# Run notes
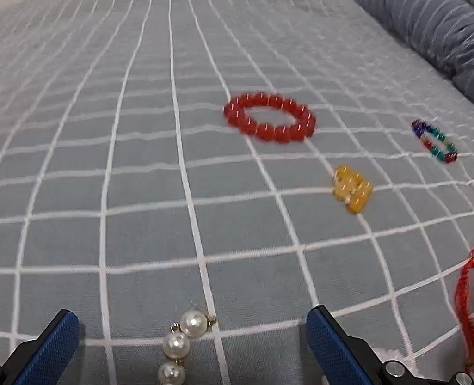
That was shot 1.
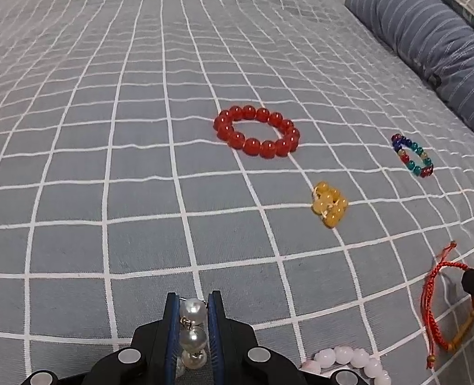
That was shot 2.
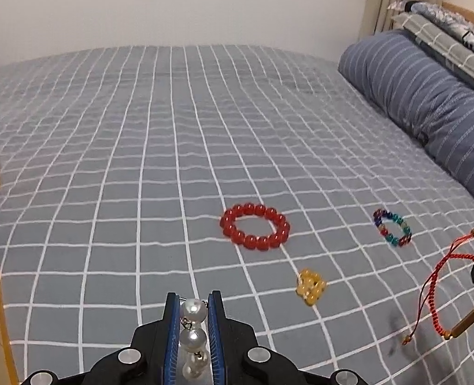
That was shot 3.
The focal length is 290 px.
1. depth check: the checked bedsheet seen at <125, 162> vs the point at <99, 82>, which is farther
point at <99, 82>
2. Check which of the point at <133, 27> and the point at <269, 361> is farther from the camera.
point at <133, 27>
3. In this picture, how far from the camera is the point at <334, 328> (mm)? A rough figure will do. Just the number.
214
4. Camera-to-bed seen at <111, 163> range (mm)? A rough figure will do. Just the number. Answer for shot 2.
194
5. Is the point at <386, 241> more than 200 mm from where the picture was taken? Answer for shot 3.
yes
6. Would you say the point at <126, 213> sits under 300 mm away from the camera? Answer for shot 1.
yes
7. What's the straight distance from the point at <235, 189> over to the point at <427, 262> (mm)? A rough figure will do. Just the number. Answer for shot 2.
169
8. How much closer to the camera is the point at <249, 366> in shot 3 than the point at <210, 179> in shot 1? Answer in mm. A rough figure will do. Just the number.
106
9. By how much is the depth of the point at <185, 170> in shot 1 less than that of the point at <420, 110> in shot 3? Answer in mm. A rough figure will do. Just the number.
475
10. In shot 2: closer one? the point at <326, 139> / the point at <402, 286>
point at <402, 286>
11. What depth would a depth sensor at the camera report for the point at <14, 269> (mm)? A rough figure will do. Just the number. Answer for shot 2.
123
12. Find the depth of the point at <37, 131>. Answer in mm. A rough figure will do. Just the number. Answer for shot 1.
196
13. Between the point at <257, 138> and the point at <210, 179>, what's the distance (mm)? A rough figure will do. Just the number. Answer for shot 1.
59
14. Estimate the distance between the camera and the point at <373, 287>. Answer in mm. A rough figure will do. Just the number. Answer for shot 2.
167
